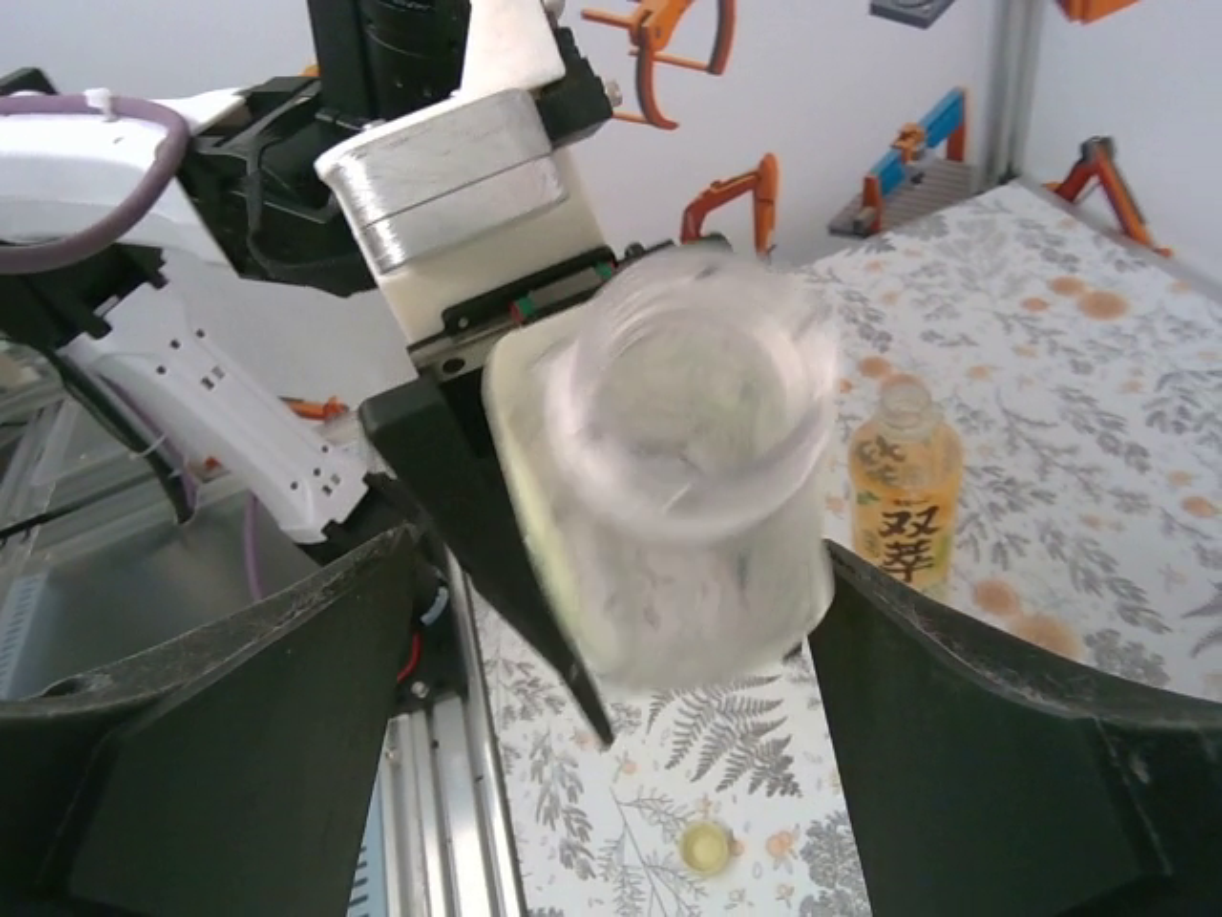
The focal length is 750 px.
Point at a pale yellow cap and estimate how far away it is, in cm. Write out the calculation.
Pixel: (707, 845)
Edge pixels: (680, 848), (730, 848)
Size in pixels = 730 − 680 = 50 px
True size ≈ 3.1 cm
Distance from the camera = focal length × true size ÷ size in pixels = 750 × 3.1 ÷ 50 = 46.5 cm
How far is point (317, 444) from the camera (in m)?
0.520
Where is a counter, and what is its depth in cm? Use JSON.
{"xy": [1070, 384], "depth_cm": 63.8}
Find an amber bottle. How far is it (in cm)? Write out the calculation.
Pixel: (902, 503)
Edge pixels: (851, 474), (961, 490)
Size in pixels = √((961 − 851)² + (490 − 474)²) = 111 px
True size ≈ 6.0 cm
Distance from the camera = focal length × true size ÷ size in pixels = 750 × 6.0 ÷ 111 = 40.5 cm
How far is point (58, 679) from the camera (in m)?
0.720
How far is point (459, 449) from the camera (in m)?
0.192
